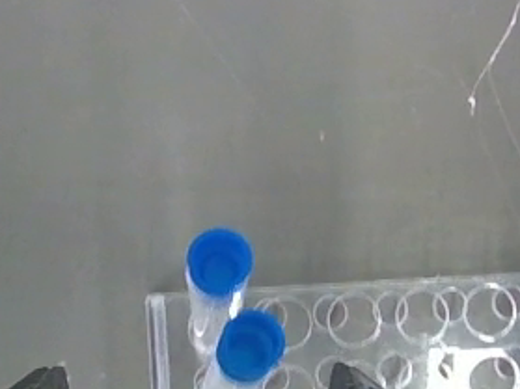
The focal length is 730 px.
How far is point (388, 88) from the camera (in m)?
0.23
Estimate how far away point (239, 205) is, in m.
0.23
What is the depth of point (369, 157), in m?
0.23
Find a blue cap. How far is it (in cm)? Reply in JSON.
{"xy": [248, 352], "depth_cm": 14.2}
